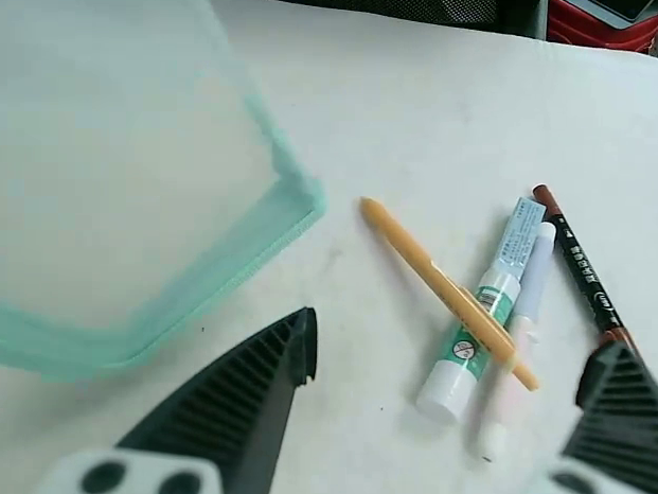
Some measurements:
<question>Estimate the extra distance from the camera to pixel (518, 116) compared with the yellow pen located at (446, 290). Report lengths in millimeters. Format: JSON</question>
<answer>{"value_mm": 121}</answer>
<question>Say the depth of pixel (211, 384). Report lengths in millimeters. Format: JSON</question>
<answer>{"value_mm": 101}</answer>
<question>need distance the yellow pen located at (446, 290) to pixel (127, 259)
Report lengths in millimeters. Format: JSON</question>
<answer>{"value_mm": 171}</answer>
<question>Is pixel (593, 171) located more distant from the camera compared to pixel (127, 259)? Format: JSON</question>
<answer>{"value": true}</answer>
<question>What's the depth to pixel (624, 208), in millimeters? Format: JSON</question>
<answer>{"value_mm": 309}</answer>
<question>How far away from the viewer does pixel (324, 247) sit, in millimeters? Format: JSON</question>
<answer>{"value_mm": 270}</answer>
<question>distance from camera to pixel (644, 297), in millimeters? Format: JSON</question>
<answer>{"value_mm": 269}</answer>
